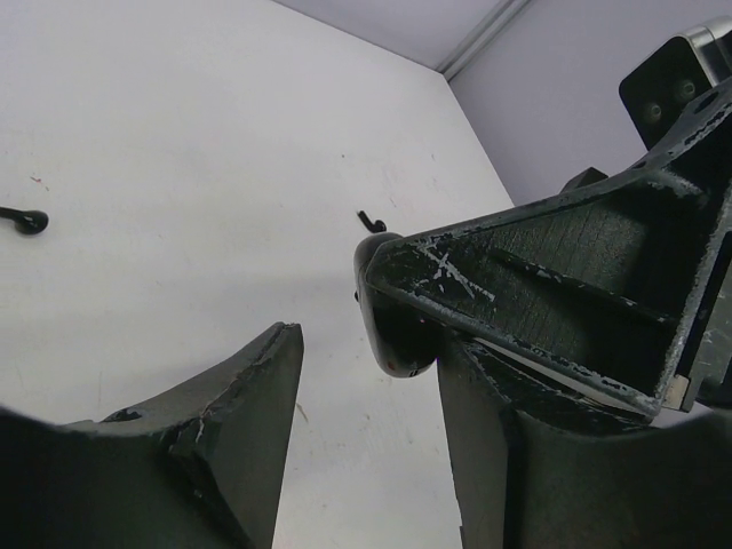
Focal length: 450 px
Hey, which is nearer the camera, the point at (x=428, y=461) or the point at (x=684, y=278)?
The point at (x=684, y=278)
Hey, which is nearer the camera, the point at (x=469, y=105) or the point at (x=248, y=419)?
The point at (x=248, y=419)
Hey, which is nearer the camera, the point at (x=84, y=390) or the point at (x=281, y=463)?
The point at (x=281, y=463)
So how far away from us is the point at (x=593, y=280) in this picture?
125 millimetres
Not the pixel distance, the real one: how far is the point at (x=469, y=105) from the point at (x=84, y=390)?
744 millimetres
